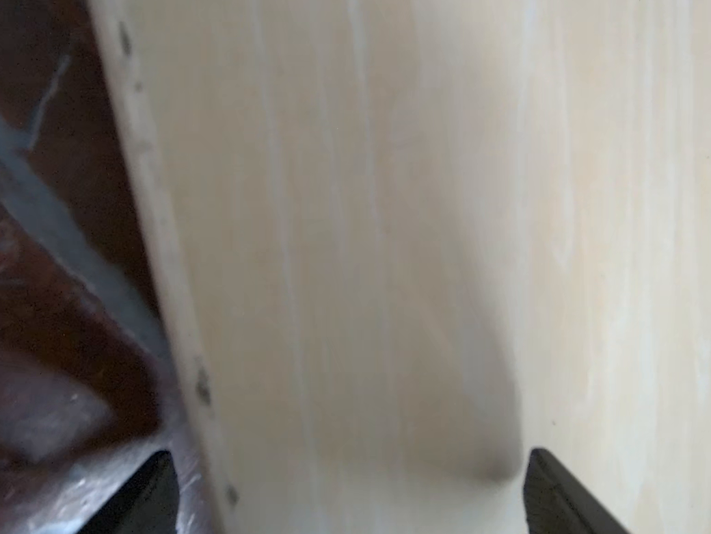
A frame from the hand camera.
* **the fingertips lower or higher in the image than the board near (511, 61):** lower
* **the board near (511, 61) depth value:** 0.083 metres
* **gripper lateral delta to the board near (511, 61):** 0.029 metres to the right
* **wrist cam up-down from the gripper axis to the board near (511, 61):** 0.073 metres up
